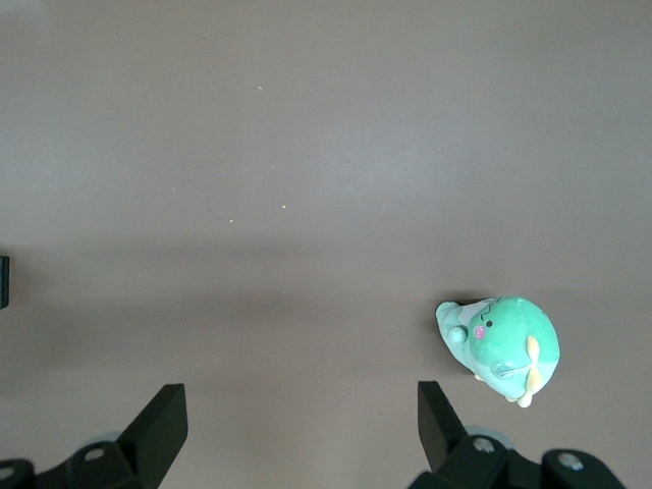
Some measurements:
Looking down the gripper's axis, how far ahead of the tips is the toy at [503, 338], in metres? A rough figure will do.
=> The toy at [503, 338]: 0.29 meters.
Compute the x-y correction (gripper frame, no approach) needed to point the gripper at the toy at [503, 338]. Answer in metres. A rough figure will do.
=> You'd move 0.22 meters right and 0.08 meters down.
